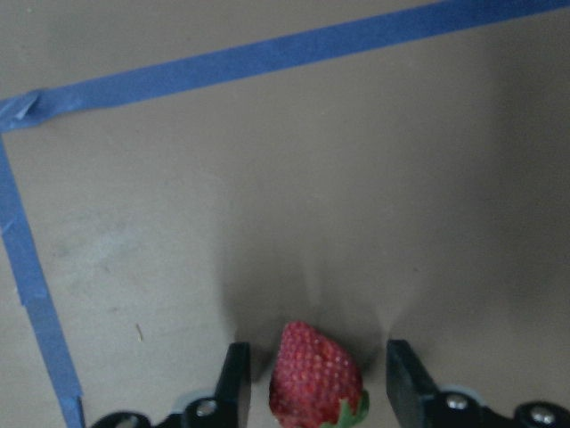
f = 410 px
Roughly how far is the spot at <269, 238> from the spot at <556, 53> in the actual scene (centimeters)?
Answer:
About 11.2cm, straight-line.
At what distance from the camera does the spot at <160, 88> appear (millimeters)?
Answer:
Approximately 134mm.
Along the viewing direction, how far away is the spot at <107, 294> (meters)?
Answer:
Looks like 0.146m.
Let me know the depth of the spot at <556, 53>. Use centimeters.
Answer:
13.4cm.
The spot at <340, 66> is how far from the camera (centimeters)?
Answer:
13.3cm or so.
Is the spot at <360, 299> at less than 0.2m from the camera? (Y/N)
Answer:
Y
